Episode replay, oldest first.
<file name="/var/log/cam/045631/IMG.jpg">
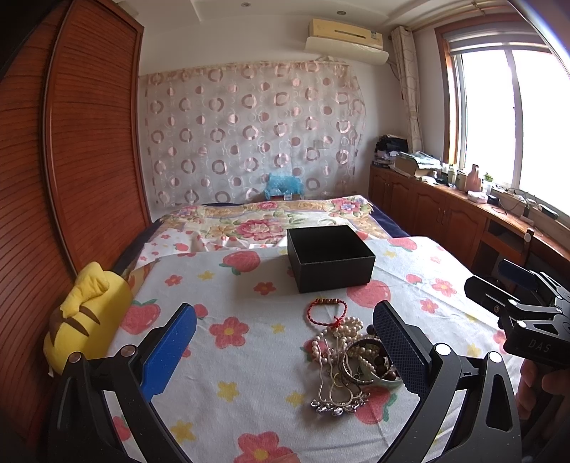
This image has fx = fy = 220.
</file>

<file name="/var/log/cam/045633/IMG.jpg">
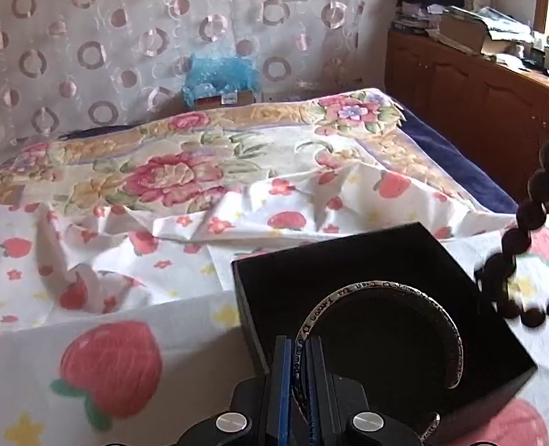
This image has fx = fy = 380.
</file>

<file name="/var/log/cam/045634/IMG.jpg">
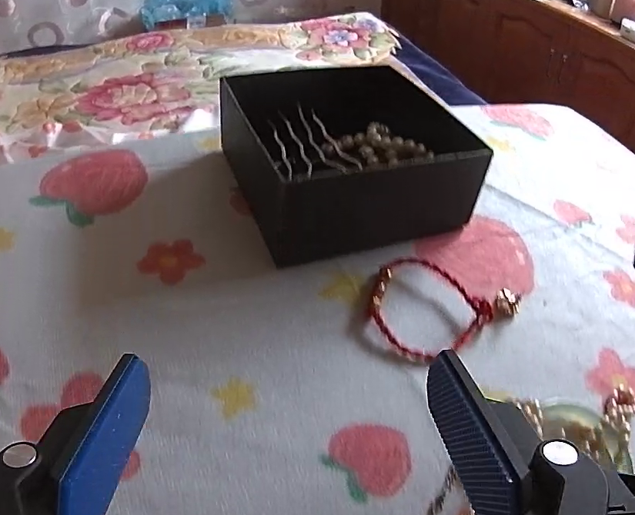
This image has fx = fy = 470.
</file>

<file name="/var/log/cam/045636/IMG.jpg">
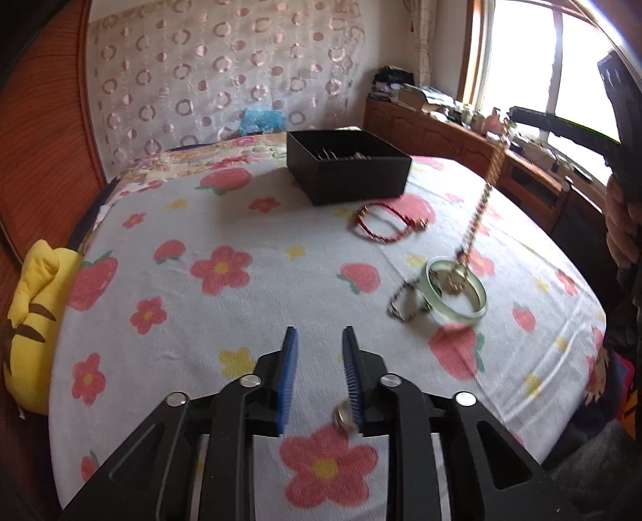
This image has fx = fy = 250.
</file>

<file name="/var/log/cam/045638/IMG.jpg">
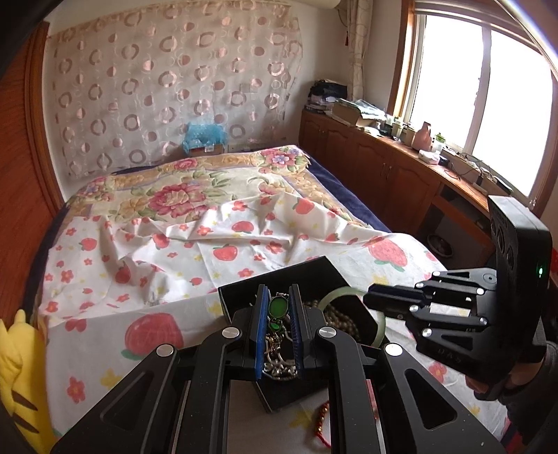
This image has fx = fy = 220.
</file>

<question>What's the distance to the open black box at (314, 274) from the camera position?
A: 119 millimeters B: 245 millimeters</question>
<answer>B</answer>
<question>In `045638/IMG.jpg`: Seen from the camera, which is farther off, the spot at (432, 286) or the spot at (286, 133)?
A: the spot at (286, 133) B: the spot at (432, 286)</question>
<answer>A</answer>
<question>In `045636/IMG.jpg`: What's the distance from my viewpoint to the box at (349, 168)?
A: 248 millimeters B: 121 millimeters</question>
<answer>A</answer>
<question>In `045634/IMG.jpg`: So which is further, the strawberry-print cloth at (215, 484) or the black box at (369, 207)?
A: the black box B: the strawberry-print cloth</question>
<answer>A</answer>
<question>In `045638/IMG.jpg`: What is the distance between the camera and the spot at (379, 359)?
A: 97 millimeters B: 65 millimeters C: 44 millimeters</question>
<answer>B</answer>
